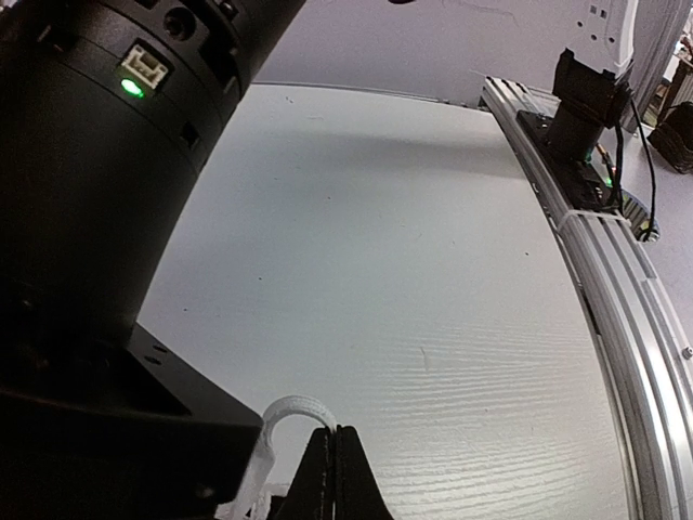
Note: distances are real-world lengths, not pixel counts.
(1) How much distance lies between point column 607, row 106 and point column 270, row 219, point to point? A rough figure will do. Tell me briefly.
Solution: Approximately 36 centimeters.
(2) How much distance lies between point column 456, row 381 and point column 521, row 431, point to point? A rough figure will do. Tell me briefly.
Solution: Approximately 6 centimeters.
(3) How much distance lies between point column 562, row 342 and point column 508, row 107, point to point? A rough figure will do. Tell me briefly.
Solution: Approximately 37 centimeters.
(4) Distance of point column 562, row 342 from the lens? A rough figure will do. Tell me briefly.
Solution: Roughly 24 centimeters from the viewpoint.
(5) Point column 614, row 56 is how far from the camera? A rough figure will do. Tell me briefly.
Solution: Somewhere near 25 centimeters.
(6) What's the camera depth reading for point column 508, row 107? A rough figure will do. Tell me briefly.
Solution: Approximately 47 centimeters.
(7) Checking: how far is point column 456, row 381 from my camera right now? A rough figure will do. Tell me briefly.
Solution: 22 centimeters, roughly.
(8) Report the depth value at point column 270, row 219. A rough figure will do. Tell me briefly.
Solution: 30 centimeters, roughly.
